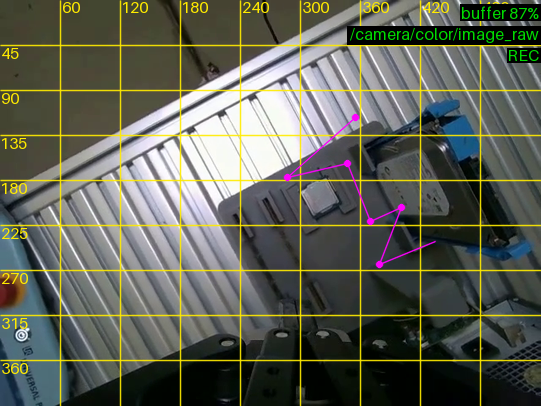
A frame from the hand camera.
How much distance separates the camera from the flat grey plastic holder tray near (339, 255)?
Close to 37.1cm.
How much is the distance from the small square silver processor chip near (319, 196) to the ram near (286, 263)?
8.2cm
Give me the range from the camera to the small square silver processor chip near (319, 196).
It's 35.9cm away.
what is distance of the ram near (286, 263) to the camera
The ram near (286, 263) sits about 37.0cm away.
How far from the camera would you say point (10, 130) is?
The camera is 105.9cm from point (10, 130).
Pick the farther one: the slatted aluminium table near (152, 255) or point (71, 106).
The farther one is point (71, 106).
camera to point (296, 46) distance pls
About 37.2cm.
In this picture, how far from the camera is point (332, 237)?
37.1cm or so.
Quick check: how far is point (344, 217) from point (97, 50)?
Just about 106.9cm.
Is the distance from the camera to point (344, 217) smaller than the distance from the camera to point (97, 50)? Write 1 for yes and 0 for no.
1
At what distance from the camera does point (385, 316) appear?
Point (385, 316) sits about 34.3cm away.
